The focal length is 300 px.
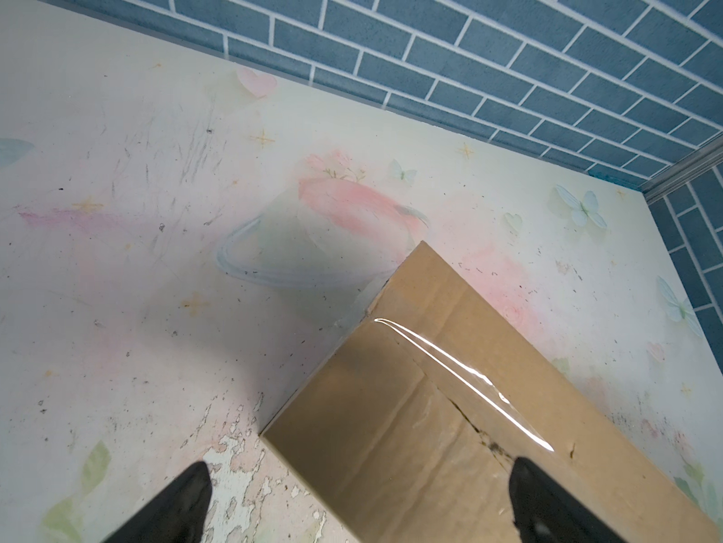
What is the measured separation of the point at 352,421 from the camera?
0.13m

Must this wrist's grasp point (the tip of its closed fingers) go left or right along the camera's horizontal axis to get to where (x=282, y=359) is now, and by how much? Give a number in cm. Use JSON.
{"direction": "left", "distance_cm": 7.6}

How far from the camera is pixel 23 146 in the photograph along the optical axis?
0.30 m

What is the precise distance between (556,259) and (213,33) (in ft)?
1.97

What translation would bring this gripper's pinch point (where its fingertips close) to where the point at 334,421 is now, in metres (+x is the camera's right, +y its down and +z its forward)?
(-0.010, 0.003, 0.038)

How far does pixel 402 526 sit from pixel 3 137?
46.2 cm

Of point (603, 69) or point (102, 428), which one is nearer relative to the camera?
point (102, 428)

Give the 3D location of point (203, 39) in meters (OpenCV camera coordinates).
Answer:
(-0.226, -0.306, 0.457)

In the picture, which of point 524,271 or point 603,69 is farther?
point 603,69

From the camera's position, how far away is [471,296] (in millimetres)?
183

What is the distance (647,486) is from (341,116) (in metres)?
0.48

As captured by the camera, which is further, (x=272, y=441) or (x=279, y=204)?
(x=279, y=204)

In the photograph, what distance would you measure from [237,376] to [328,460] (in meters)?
0.18

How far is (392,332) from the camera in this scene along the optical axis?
0.498 ft

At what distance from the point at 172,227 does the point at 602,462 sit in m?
0.39

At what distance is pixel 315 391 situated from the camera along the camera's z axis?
0.429 ft

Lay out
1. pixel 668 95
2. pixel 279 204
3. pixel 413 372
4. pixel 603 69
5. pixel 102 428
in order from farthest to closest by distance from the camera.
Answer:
pixel 668 95, pixel 603 69, pixel 279 204, pixel 102 428, pixel 413 372

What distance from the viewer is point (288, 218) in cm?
36.5

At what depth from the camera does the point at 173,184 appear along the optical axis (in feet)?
1.10

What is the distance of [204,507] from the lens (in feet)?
0.27

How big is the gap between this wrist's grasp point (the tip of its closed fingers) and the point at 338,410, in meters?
0.04

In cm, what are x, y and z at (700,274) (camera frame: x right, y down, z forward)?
(68.5, 0.6, 62.5)

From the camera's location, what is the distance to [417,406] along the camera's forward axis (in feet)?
0.46

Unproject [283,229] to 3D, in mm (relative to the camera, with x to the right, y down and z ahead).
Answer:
(-92, -43, 356)

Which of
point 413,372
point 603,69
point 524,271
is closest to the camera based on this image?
point 413,372

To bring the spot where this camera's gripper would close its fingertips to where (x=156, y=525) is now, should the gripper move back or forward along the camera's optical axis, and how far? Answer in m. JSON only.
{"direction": "back", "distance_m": 0.025}

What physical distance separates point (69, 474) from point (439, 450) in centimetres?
27.1
